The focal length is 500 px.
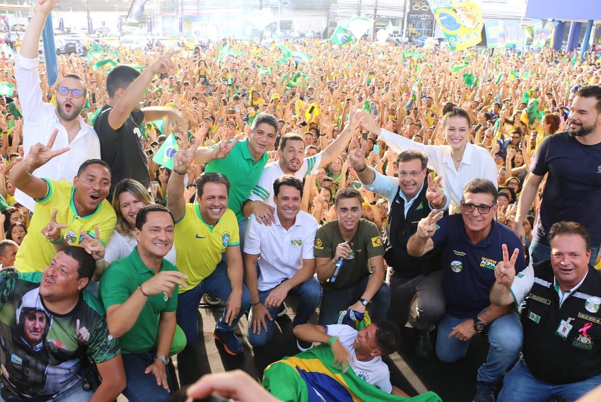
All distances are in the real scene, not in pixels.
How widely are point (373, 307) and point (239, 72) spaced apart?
39.6 feet

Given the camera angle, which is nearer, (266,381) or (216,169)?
(266,381)

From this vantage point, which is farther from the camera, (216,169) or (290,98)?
(290,98)

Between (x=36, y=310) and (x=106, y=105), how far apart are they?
178cm

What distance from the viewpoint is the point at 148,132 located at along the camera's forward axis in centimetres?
696

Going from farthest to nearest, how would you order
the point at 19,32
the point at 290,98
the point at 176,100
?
1. the point at 19,32
2. the point at 290,98
3. the point at 176,100

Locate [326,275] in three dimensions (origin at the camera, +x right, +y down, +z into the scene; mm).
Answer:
(194, 544, 3648)

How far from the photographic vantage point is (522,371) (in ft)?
9.61

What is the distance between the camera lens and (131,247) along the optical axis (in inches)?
122

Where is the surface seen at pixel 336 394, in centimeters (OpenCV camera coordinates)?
(20, 108, 278)

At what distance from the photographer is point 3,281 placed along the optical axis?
246 cm

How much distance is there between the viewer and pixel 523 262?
10.5ft

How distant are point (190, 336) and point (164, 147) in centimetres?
168

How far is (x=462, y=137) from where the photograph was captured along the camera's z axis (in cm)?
374

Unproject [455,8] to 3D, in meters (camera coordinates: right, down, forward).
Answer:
(3.71, -4.61, 11.89)

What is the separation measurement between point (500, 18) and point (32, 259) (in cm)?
5732

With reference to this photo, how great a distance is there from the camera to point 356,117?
169 inches

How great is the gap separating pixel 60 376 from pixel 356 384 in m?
1.57

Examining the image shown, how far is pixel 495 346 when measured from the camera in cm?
306

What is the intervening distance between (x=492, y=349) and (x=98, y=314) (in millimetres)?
2313

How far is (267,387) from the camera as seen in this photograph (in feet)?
9.11

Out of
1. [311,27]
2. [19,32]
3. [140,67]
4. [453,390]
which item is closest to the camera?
[453,390]

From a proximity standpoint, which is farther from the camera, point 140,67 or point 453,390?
point 140,67
